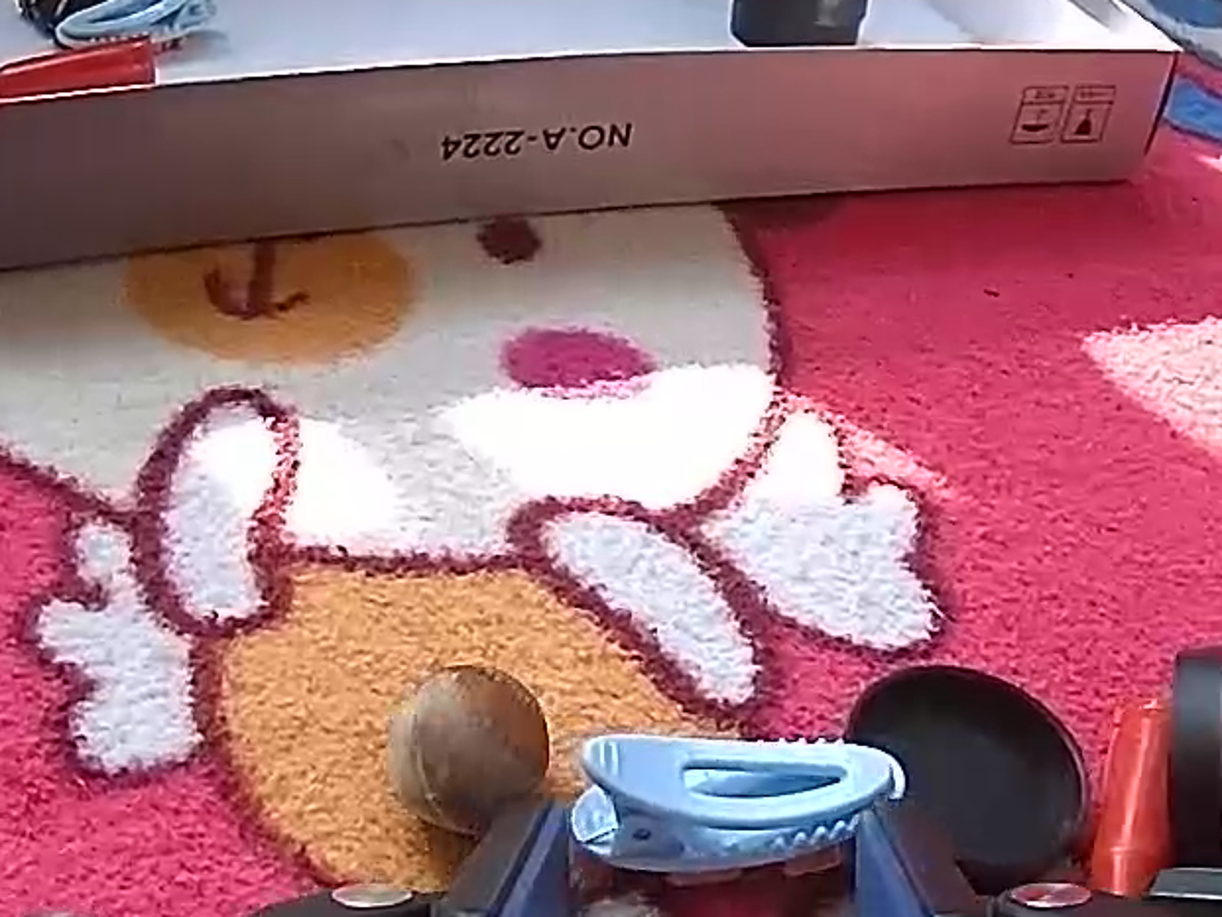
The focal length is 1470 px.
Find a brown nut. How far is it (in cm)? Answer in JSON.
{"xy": [469, 742], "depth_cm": 16.5}
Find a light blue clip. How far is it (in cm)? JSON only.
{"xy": [734, 795], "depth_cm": 16.5}
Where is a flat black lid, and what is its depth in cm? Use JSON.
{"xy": [965, 746], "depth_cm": 18.9}
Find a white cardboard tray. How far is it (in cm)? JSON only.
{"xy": [459, 152], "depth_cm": 26.4}
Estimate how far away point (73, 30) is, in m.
0.299
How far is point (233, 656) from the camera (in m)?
0.188
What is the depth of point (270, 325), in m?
0.244
